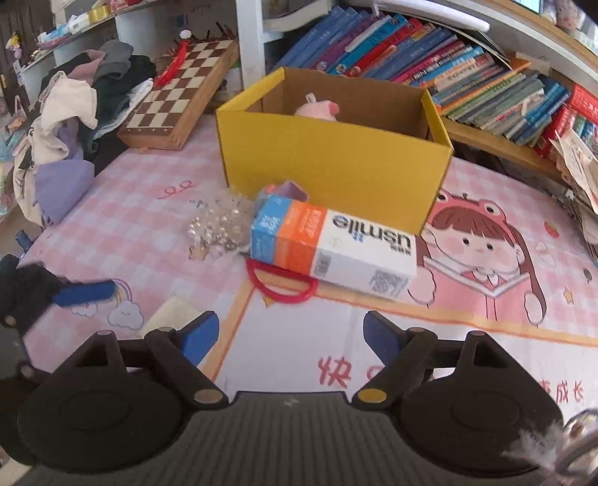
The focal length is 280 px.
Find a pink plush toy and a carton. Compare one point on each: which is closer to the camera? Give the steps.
Pink plush toy: pixel (327, 110), depth ≈ 35.8 cm
Carton: pixel (322, 243), depth ≈ 22.9 cm
Depths: 22.9 < 35.8
Closer to the camera: carton
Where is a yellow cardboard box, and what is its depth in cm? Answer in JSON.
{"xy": [372, 166], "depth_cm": 25.2}
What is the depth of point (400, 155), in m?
0.234
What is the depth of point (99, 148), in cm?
41.1
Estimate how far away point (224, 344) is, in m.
0.224
